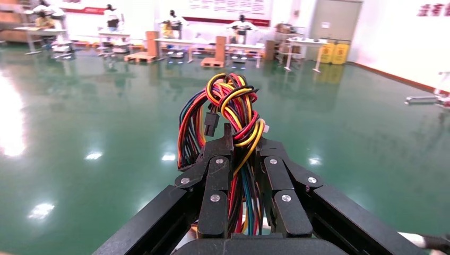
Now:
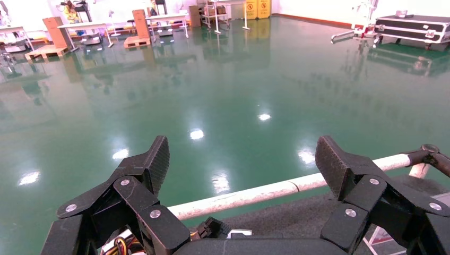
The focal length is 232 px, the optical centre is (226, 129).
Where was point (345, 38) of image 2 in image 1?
[424, 102]
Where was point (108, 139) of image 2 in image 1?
[165, 142]
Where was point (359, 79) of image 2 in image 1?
[429, 150]
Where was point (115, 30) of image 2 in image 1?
[197, 49]
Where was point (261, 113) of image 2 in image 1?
[310, 158]
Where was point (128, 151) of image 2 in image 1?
[178, 156]
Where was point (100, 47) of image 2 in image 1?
[181, 61]
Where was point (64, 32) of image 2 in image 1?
[157, 44]
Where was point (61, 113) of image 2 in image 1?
[136, 109]
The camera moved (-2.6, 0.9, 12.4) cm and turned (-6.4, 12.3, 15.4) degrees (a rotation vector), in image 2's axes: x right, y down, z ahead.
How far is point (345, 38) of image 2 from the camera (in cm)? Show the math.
Match in image 1: (424, 102)
Lens distortion: small
With the camera's turn undone = (424, 102) rotated by (6.4, -12.3, -15.4) degrees = (340, 41)
Parallax in x = 340 - 345 = -5 px, too small to triangulate
Depth ≈ 504.3 cm
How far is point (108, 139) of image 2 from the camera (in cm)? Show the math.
Match in image 1: (165, 142)
Lens distortion: small
With the camera's turn undone = (165, 142) rotated by (6.4, -12.3, -15.4) degrees = (111, 140)
Parallax in x = 111 - 108 = 3 px, too small to triangulate
Depth ≈ 223.3 cm
